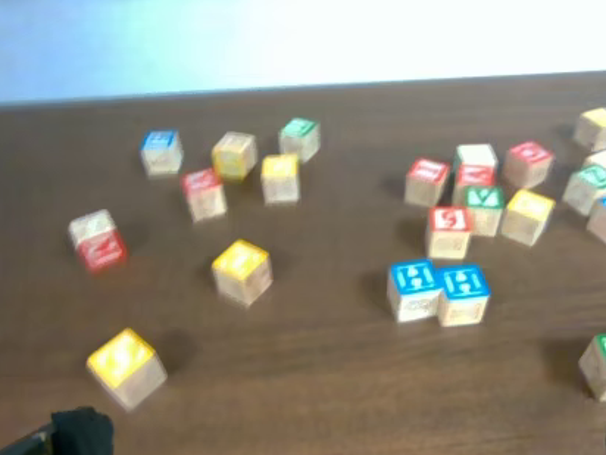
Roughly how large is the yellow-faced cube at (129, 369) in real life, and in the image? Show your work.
True span ≈ 4.1 cm
Edge pixels: (107, 343), (149, 392)
Apparent span = √((149 - 107)² + (392 - 343)²) = 65 px
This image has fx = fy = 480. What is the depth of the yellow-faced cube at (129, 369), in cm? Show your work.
Distance from the camera = focal length · true span / apparent span = 480 · 4.1 / 65 = 30.3 cm
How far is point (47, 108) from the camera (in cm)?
59.1
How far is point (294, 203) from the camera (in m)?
0.449
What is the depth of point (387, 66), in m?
0.617
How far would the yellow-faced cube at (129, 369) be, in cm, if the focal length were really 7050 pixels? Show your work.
Distance from the camera = focal length · true span / apparent span = 7050 · 4.1 / 65 = 444.7 cm
